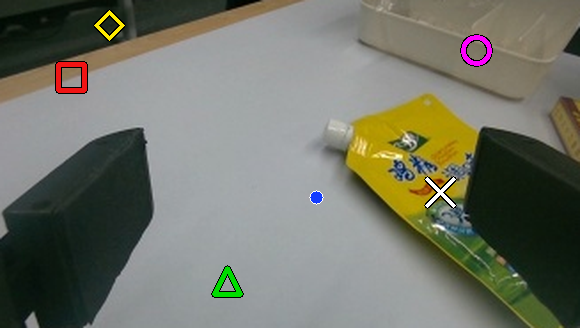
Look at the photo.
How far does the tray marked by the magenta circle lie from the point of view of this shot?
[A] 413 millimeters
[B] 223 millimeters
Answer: A
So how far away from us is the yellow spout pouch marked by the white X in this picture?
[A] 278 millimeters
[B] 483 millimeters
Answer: A
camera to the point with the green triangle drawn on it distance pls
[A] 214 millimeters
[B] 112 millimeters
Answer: A
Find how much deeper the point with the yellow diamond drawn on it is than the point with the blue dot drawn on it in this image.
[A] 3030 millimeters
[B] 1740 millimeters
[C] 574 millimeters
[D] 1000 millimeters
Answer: B
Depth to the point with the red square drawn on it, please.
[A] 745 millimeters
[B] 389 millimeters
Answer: B
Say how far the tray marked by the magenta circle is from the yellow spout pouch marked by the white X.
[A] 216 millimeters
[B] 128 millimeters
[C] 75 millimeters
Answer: A
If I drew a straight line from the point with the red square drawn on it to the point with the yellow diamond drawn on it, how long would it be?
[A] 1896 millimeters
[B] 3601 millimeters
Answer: A
